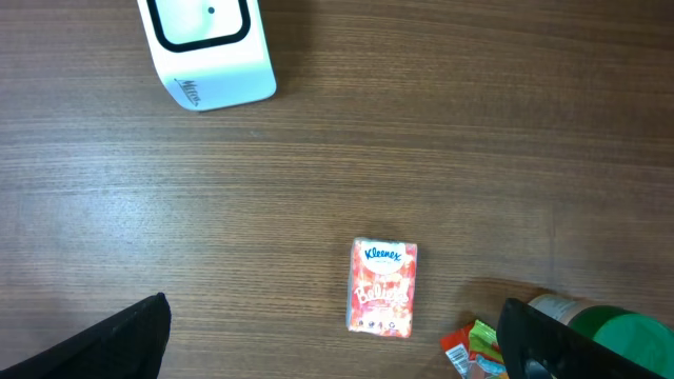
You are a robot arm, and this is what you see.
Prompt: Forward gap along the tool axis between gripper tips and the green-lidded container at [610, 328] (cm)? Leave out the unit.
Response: 8.9

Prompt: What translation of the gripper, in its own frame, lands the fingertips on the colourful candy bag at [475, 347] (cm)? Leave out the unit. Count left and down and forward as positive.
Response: -11.8, 16.7, 13.1

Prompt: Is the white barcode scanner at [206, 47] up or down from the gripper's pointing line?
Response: up

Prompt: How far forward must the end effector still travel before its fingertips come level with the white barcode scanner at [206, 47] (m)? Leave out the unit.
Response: 0.211

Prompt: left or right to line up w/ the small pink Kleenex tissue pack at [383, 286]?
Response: right

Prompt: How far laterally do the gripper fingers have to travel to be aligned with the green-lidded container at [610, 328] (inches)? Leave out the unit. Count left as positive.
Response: -7.0

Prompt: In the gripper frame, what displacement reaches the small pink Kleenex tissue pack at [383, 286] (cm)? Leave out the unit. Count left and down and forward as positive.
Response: -3.9, 11.1, 14.1

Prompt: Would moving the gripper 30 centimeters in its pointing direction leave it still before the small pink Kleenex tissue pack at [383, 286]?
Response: no

